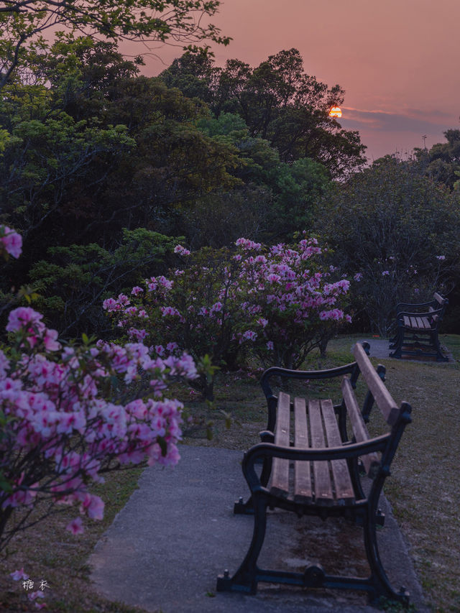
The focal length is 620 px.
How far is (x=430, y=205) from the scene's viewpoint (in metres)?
16.4

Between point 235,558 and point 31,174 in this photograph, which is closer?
point 235,558

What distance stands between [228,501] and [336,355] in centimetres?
747

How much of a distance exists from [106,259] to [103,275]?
89cm

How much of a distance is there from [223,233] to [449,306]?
7.73 meters

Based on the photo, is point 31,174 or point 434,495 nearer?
point 434,495

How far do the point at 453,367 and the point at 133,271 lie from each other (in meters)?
9.25

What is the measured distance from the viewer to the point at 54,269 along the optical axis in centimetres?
1631

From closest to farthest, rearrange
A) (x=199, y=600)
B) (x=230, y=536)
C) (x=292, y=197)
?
1. (x=199, y=600)
2. (x=230, y=536)
3. (x=292, y=197)

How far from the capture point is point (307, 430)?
418cm

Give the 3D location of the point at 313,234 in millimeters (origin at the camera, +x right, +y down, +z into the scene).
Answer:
(2355, -2039, 17484)

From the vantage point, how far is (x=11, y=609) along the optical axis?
2609mm

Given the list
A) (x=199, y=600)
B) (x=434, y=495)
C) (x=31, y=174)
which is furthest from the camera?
(x=31, y=174)

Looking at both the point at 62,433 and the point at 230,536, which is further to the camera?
the point at 230,536

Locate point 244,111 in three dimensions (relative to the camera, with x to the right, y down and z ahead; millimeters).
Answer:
(819, -11375, 36000)

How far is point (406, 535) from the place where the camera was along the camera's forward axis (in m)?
3.94

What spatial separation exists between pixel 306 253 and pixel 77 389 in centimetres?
631

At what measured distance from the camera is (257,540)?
300 cm

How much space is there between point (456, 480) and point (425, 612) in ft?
7.67

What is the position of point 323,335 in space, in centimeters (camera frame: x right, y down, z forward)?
(133, 41, 876)

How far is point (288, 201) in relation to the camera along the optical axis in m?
28.8

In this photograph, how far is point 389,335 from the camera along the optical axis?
1579cm

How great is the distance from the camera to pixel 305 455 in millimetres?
2990
